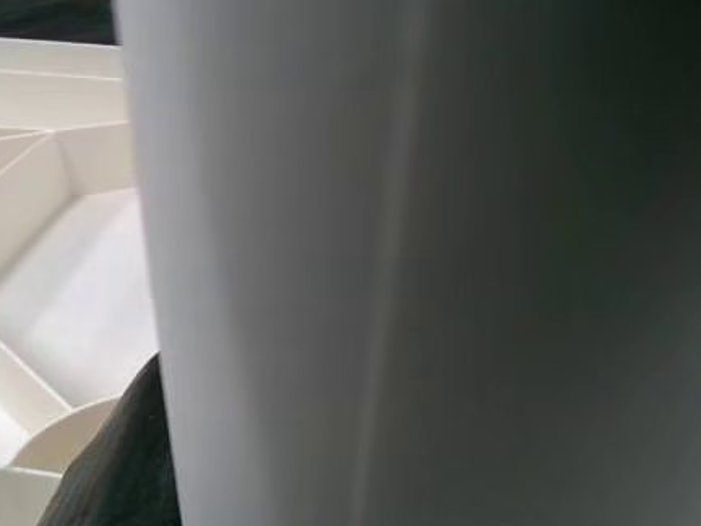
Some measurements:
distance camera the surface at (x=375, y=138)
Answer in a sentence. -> The z-distance from the camera to the surface at (x=375, y=138) is 0.046 m.
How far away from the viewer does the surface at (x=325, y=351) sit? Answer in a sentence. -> The surface at (x=325, y=351) appears at a camera distance of 0.053 m.
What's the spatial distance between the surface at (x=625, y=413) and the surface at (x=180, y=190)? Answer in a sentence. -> In the real scene, the surface at (x=625, y=413) and the surface at (x=180, y=190) are separated by 0.041 m, point to point.
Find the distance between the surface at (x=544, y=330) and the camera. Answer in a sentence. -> From the viewpoint of this photo, the surface at (x=544, y=330) is 0.051 m away.
